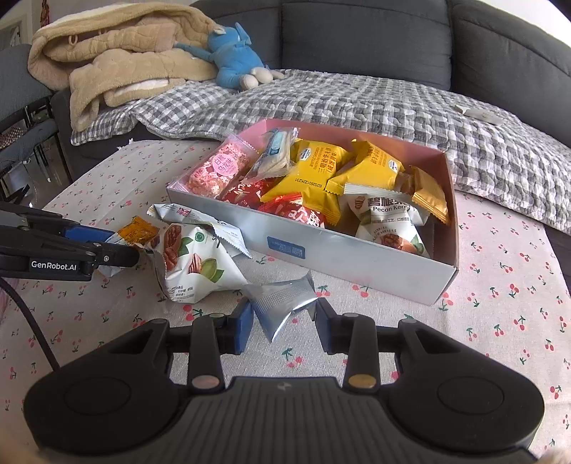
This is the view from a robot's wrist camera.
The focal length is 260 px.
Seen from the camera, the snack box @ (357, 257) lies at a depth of 7.1 in.
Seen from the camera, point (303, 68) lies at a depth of 28.3 in.
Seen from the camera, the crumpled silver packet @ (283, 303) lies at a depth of 5.2 in.
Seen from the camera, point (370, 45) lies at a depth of 23.7 in.
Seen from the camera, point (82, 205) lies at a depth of 12.7 in.
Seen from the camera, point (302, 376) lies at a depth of 5.8 in.
